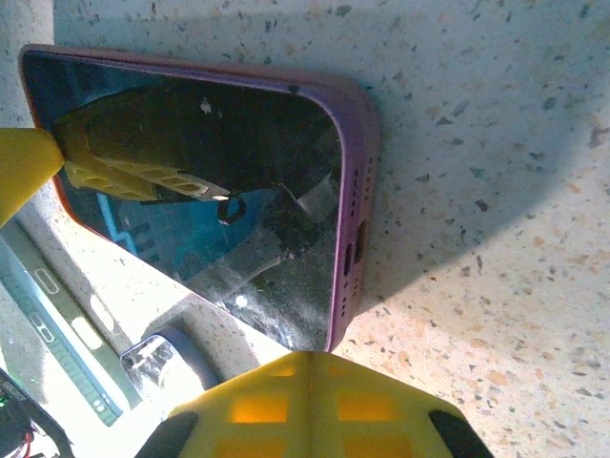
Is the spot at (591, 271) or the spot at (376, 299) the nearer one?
the spot at (591, 271)
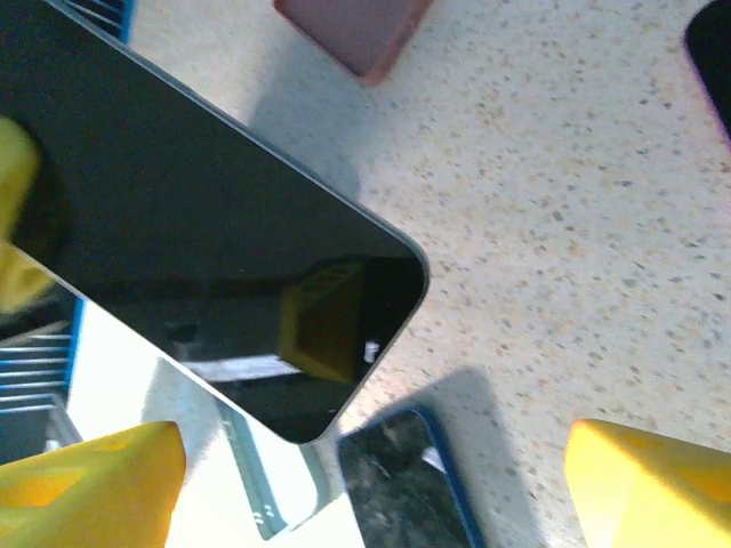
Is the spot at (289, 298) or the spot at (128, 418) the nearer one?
the spot at (289, 298)
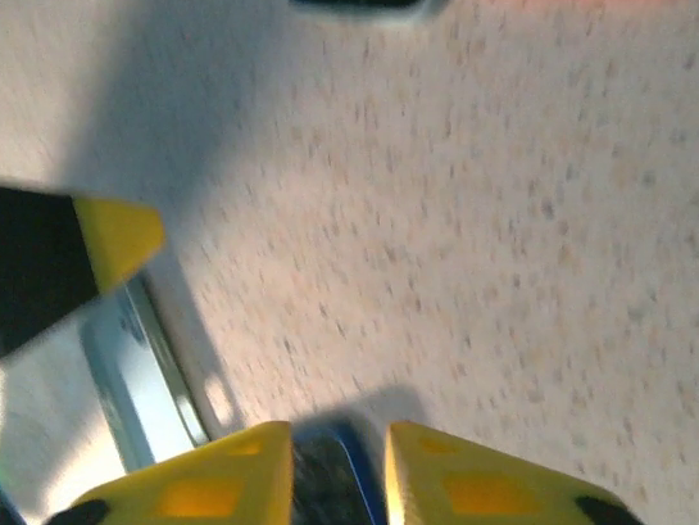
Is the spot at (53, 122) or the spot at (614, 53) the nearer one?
the spot at (614, 53)
